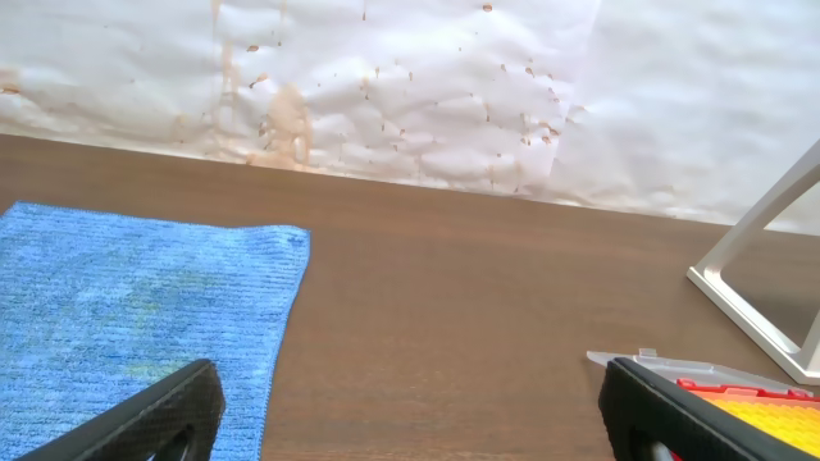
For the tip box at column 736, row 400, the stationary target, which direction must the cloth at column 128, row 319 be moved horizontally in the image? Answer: right
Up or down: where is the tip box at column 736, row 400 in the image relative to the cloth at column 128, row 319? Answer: down
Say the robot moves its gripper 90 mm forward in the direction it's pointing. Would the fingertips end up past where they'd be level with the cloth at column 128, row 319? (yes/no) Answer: no
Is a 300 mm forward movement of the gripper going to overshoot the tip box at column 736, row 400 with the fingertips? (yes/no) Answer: yes
